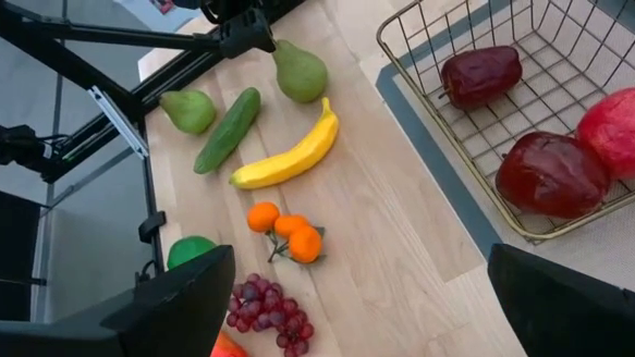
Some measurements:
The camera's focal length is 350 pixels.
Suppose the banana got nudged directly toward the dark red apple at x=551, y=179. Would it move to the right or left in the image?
Right.

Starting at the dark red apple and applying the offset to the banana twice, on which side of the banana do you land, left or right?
Left.

